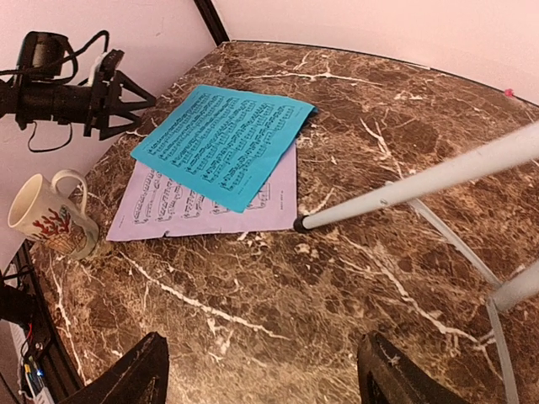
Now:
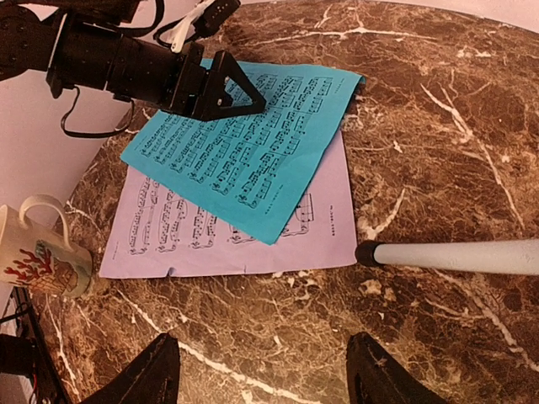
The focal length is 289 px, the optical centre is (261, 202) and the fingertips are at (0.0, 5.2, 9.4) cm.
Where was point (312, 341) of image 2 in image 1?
[260, 282]
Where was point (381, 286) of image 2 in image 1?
[309, 248]
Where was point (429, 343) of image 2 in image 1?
[340, 287]
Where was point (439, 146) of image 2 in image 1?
[363, 161]
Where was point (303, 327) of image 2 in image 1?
[255, 273]
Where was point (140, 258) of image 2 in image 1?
[142, 226]
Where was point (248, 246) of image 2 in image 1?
[224, 215]
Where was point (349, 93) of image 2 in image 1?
[303, 118]
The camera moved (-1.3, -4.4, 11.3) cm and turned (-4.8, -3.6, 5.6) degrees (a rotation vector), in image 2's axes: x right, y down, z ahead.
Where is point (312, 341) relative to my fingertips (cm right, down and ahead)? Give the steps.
Same point in image 1: (260, 282)
Lens distortion: too large to triangulate
Depth by eye ≈ 19.6 cm
Right of the camera ≈ 3.8 cm
Down from the camera ≈ 10.3 cm
From the fingertips = (right, down, depth) − fingertips = (3.8, 10.3, 19.6) − (0.0, 5.2, 9.4) = (3.8, 5.1, 10.2) cm
If I closed now, would that point be between the fingertips? no
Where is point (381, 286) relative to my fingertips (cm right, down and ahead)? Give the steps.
Same point in image 1: (309, 248)
Lens distortion: too large to triangulate
Depth by eye ≈ 19.2 cm
Right of the camera ≈ 8.7 cm
Down from the camera ≈ 6.1 cm
From the fingertips = (right, down, depth) − fingertips = (8.7, 6.1, 19.2) − (0.0, 5.2, 9.4) = (8.7, 0.9, 9.8) cm
If I closed now, would that point be between the fingertips? no
